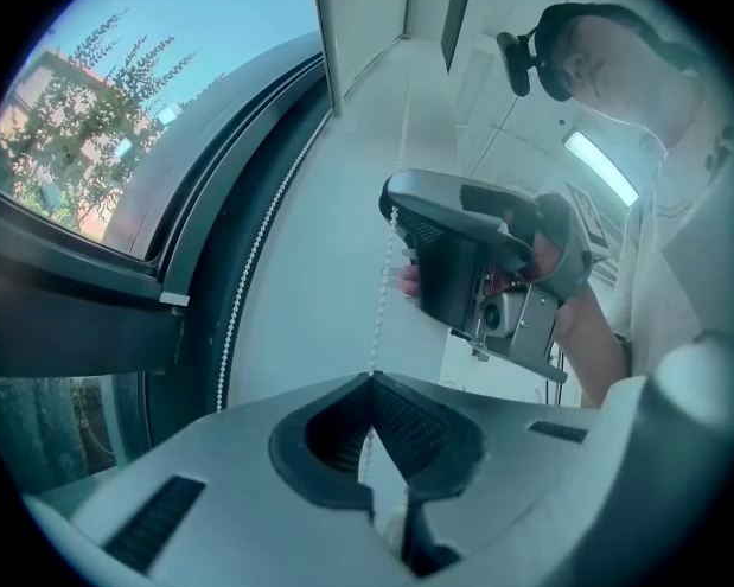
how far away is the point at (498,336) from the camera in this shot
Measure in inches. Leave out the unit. 3.7
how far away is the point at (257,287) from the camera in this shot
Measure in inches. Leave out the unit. 7.5
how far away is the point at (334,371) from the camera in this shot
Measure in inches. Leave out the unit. 6.8
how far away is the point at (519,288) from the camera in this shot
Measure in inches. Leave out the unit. 3.5
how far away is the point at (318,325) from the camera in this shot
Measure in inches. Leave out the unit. 7.1
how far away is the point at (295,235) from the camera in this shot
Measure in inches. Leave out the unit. 7.8
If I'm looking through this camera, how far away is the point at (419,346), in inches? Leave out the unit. 6.7
